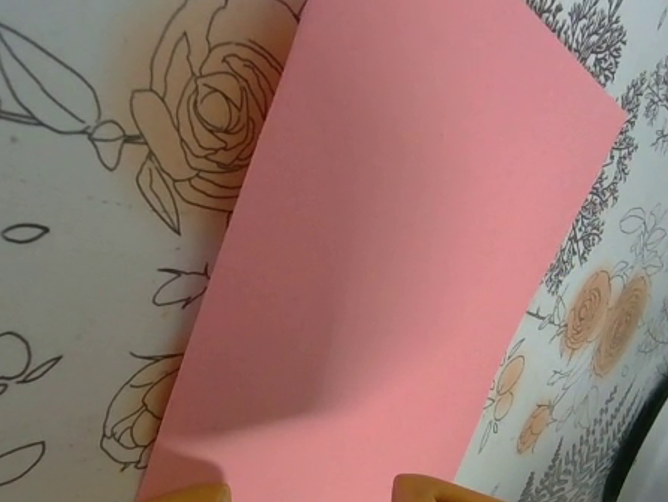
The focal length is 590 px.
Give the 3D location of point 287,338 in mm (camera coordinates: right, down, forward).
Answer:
(-7, 13, 88)

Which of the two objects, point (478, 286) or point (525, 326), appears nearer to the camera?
point (478, 286)

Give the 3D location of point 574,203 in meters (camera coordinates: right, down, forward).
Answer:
(0.057, -0.011, 0.145)

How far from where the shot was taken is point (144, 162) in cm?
6.4

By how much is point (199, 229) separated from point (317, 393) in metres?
0.04

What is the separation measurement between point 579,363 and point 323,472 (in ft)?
0.40

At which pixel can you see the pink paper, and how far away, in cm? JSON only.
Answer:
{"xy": [393, 272], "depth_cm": 10.1}

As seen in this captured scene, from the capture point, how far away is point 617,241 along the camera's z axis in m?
0.18

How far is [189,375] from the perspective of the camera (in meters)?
0.08

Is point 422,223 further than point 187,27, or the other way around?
point 422,223

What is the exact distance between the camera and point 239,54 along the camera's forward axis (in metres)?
0.07

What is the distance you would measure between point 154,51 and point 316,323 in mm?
46

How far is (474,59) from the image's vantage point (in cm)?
9.8

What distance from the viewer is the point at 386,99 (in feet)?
0.28

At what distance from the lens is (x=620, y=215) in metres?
0.18

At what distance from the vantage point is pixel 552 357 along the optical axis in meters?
0.17

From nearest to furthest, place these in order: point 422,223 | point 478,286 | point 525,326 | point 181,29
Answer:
point 181,29
point 422,223
point 478,286
point 525,326

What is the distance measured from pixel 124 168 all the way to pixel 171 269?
0.046 ft
